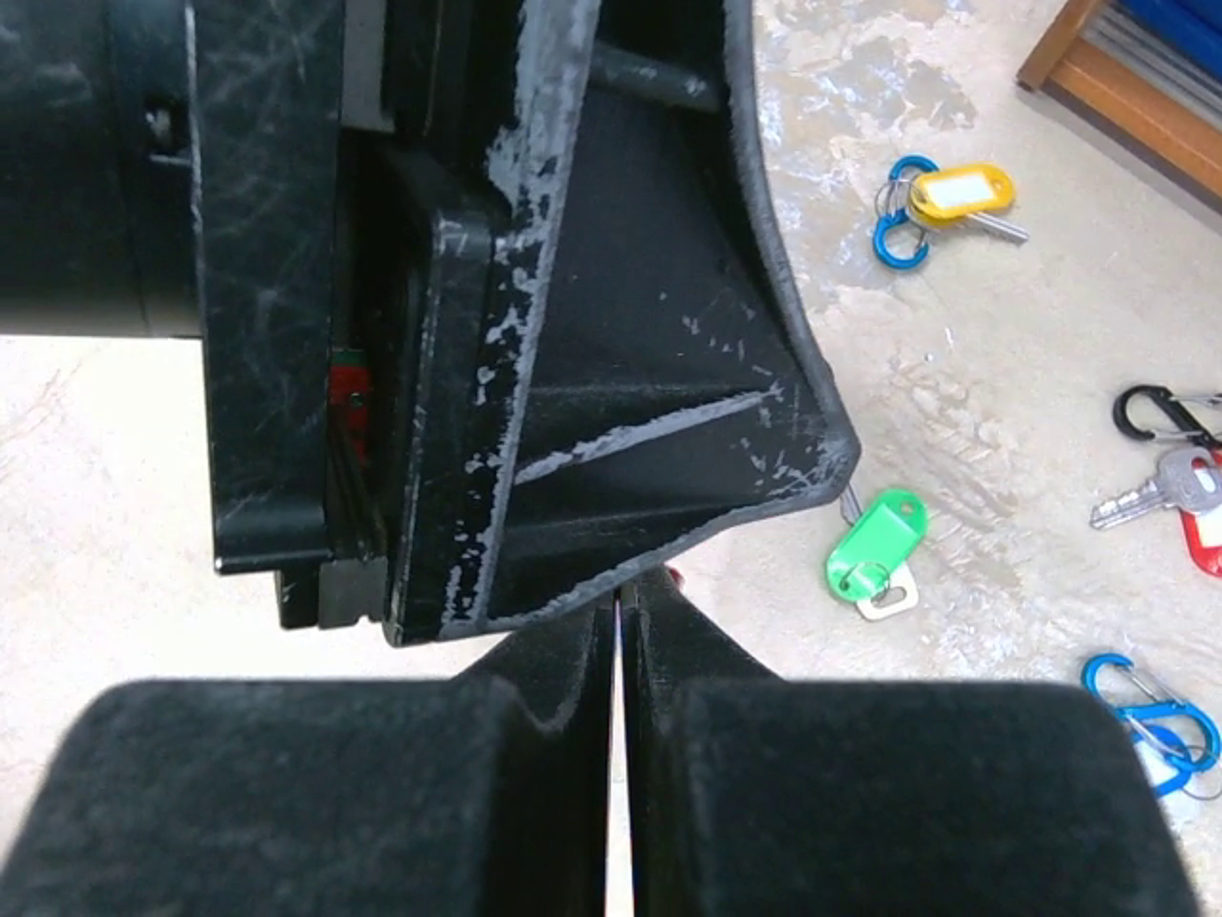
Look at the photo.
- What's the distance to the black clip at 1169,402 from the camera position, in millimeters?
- about 287 mm
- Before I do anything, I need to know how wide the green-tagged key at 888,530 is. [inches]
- about 0.8 in
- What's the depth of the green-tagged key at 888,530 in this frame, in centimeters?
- about 28.1 cm
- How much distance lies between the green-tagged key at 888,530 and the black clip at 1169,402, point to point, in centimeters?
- about 12.3 cm
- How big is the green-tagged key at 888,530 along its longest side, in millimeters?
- about 49 mm
